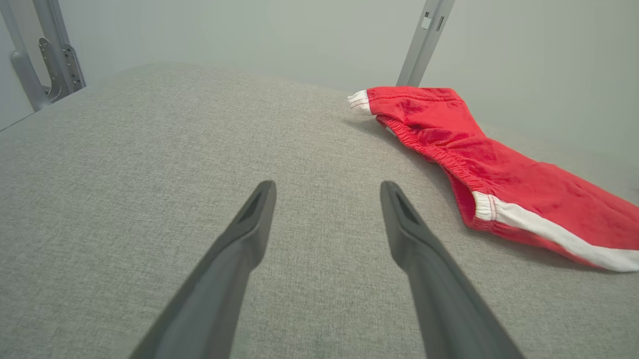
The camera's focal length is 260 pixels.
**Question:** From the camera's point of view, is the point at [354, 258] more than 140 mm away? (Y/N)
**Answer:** Y

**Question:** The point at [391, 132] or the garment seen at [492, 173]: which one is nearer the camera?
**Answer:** The garment seen at [492, 173]

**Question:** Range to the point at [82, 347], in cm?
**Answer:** Approx. 13.6 cm

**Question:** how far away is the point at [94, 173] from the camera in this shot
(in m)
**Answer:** Approx. 0.217 m

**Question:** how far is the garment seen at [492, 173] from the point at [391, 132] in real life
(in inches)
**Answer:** Approx. 5.0 in

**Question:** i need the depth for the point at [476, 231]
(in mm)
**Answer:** Approx. 239 mm

